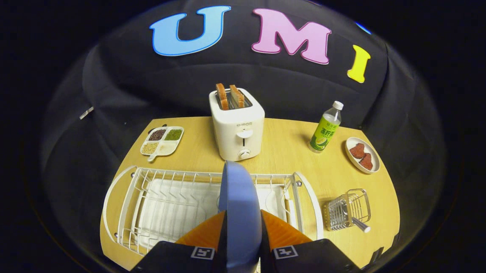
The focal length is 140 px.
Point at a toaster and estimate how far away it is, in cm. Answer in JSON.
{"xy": [237, 121], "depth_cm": 28.0}
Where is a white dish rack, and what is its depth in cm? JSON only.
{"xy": [170, 202], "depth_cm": 29.7}
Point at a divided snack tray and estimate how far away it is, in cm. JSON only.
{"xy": [166, 147], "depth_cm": 40.2}
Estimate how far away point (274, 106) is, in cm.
58.1
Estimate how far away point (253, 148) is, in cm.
36.7
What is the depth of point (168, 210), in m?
0.282
